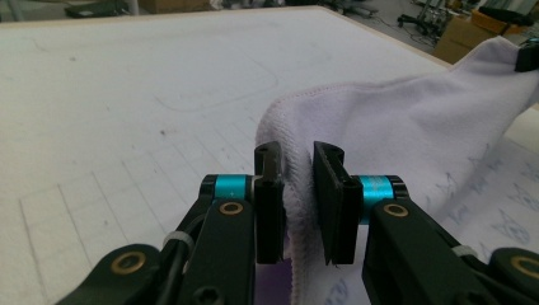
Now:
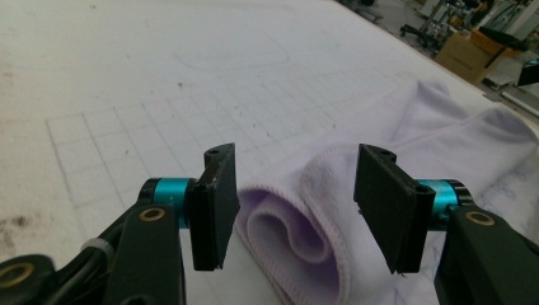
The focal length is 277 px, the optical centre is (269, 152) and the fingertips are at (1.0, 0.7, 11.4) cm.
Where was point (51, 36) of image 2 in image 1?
[29, 99]
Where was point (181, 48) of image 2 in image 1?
[163, 91]
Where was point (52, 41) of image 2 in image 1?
[30, 105]
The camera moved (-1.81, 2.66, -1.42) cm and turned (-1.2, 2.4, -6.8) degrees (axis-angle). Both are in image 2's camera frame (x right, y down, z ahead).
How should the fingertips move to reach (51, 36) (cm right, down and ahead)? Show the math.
In image 1: (29, 99)
Lens distortion: small
Without the rotation = (29, 99) rotated by (1.2, -2.4, 6.8) degrees = (15, 61)
Shift in x = 15 − 51 = -36 px
Pixels from centre = 15 − 269 = -254 px
Depth = (focal length × move right − pixels from centre × move ahead) / shift = (277 × (-1.81) − (-254) × (-1.42)) / (-36) = (-501.37 − 360.68) / (-36) = -862.05 / (-36) = 23.9 cm
Right of the camera ≈ -19.1 cm
Down from the camera ≈ -10.2 cm
From the fingertips = (right, down, depth) − fingertips = (-19.1, -10.2, 23.9) − (1.0, 0.7, 11.4) = (-20.1, -10.9, 12.5) cm
Between the fingers? no
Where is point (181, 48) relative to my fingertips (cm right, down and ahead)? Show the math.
In image 1: (163, 91)
Lens distortion: small
Without the rotation = (163, 91) rotated by (1.2, -2.4, 6.8) degrees = (157, 71)
Shift in x = 157 − 181 = -24 px
Pixels from centre = 157 − 269 = -112 px
Depth = (focal length × move right − pixels from centre × move ahead) / shift = (277 × (-1.81) − (-112) × (-1.42)) / (-24) = (-501.37 − 159.04) / (-24) = -660.41 / (-24) = 27.5 cm
Right of the camera ≈ -8.9 cm
Down from the camera ≈ -10.4 cm
From the fingertips = (right, down, depth) − fingertips = (-8.9, -10.4, 27.5) − (1.0, 0.7, 11.4) = (-9.9, -11.1, 16.1) cm
Between the fingers? no
